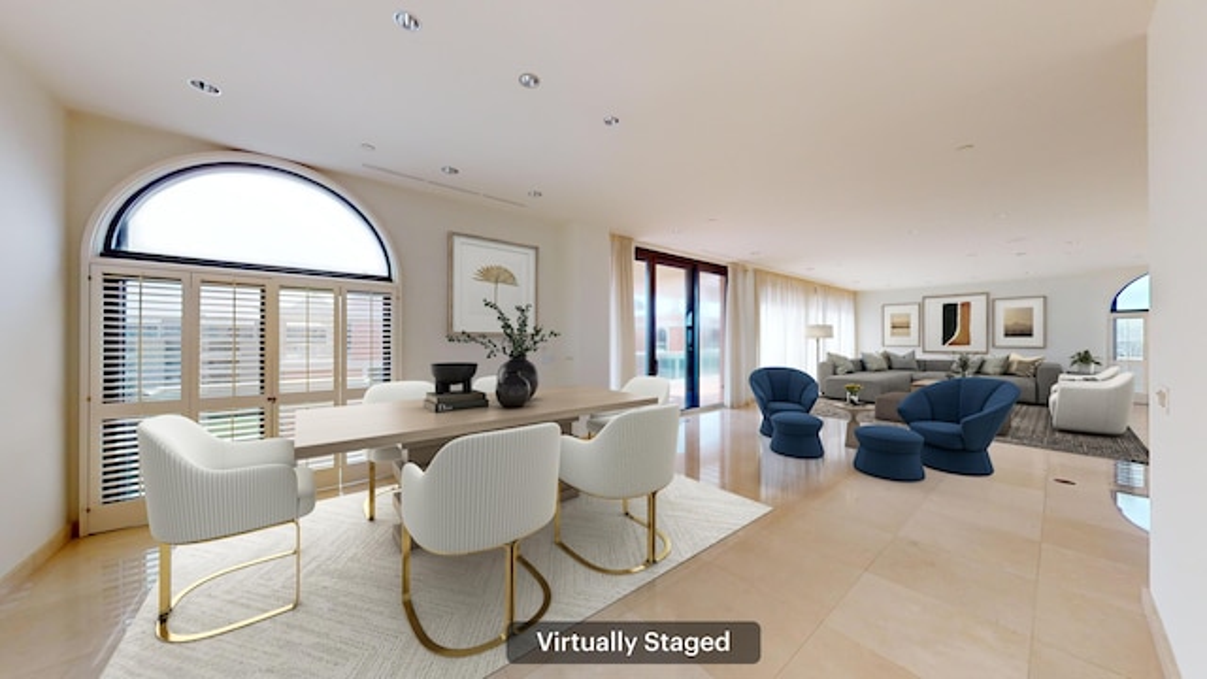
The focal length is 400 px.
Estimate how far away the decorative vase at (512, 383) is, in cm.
230.3
